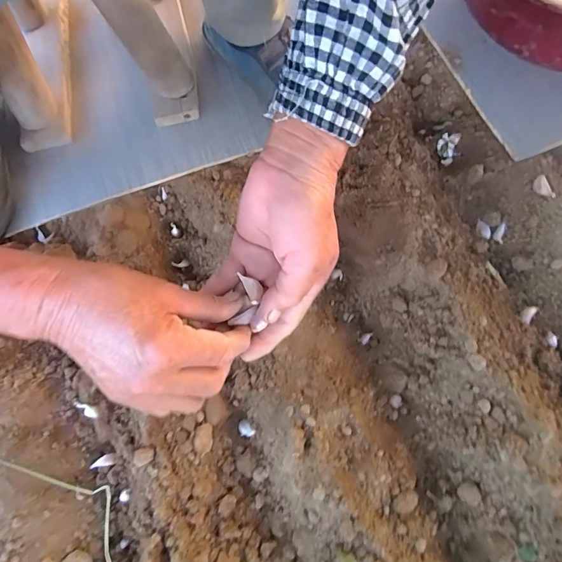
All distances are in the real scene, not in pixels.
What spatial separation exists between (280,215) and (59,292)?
0.141m

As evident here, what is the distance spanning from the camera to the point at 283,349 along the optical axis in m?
0.358

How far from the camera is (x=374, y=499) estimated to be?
0.313 meters

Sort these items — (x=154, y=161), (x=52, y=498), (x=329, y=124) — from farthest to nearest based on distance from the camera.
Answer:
(x=154, y=161)
(x=52, y=498)
(x=329, y=124)

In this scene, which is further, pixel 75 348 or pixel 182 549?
pixel 182 549

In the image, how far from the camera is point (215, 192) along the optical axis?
0.410 metres

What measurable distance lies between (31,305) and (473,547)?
377mm

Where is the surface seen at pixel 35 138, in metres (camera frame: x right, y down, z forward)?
(-0.276, -0.160, 0.439)

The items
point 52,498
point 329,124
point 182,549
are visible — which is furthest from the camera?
point 52,498

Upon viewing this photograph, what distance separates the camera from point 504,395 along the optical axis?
0.323 m

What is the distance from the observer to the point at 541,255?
373 millimetres

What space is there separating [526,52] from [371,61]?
0.881 ft

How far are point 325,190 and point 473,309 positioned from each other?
0.187 m

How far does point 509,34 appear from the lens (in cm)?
38.4

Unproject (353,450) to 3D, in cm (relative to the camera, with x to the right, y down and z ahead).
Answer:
(6.1, 14.3, 33.0)

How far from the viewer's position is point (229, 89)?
0.470 metres

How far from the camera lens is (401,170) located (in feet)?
1.282

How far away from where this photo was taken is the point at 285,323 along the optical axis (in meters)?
0.294

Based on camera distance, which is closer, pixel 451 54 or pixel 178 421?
pixel 178 421

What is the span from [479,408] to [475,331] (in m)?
0.064

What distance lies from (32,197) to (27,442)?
0.259 metres

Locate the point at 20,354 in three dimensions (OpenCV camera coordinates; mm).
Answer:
(-265, 75, 397)

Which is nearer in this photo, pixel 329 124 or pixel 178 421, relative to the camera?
pixel 329 124
